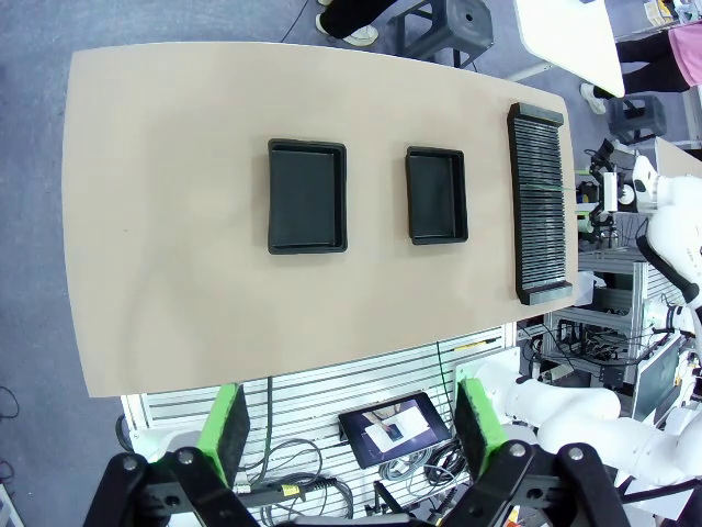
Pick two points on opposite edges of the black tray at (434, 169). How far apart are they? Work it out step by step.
Physical size ≈ 18.9 cm
Opposite edges: (434, 148), (439, 242)
Apparent size = sqrt((439 - 434)^2 + (242 - 148)^2) = 94 px
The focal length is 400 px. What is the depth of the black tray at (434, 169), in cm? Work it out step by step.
Distance = focal length * physical size / apparent size = 400 * 18.9 / 94 = 80.4 cm
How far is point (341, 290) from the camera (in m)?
0.721
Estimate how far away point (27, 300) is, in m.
1.147
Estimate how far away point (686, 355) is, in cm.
173.8
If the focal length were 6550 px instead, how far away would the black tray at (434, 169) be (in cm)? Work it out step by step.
Distance = focal length * physical size / apparent size = 6550 * 18.9 / 94 = 1317.0 cm
